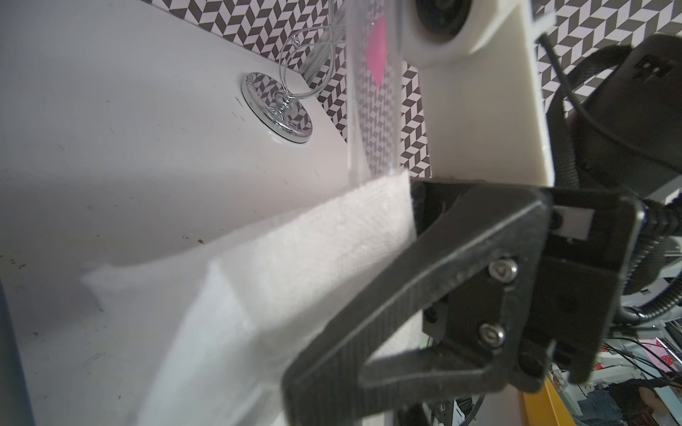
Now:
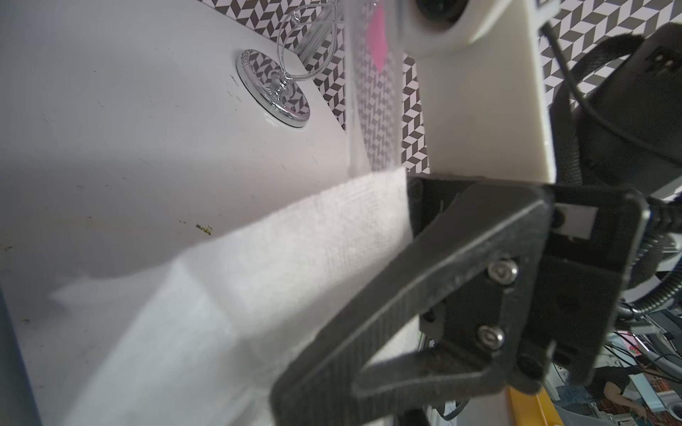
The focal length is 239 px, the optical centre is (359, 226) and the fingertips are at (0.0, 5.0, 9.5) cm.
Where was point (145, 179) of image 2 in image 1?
[149, 197]
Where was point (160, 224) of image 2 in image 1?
[163, 240]
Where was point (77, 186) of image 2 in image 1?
[86, 207]
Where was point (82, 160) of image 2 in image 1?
[89, 182]
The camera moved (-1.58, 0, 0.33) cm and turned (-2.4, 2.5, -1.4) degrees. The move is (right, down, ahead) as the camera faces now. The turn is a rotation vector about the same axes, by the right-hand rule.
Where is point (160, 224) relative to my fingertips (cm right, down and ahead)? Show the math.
Same point in image 1: (163, 240)
Lens distortion: small
Without the rotation = (163, 240) rotated by (2.4, -2.5, 1.4) degrees = (145, 225)
Shift in x = 145 − 160 = -15 px
Pixels from centre = 145 − 359 = -214 px
Depth = (focal length × move right − pixels from centre × move ahead) ÷ shift = (239 × (-1.58) − (-214) × 0.33) ÷ (-15) = (-377.62 − (-70.62)) ÷ (-15) = -307 ÷ (-15) = 20.5 cm
Right of the camera = (x − centre x) × depth ÷ focal length = (160 − 359) × 20.5 ÷ 239 = -17.1 cm
Down from the camera = (y − centre y) × depth ÷ focal length = (224 − 226) × 20.5 ÷ 239 = -0.2 cm
From the fingertips = (right, down, depth) − fingertips = (-17.1, -0.2, 20.5) − (0.0, 5.0, 9.5) = (-17.1, -5.2, 11.0) cm
Between the fingers? no
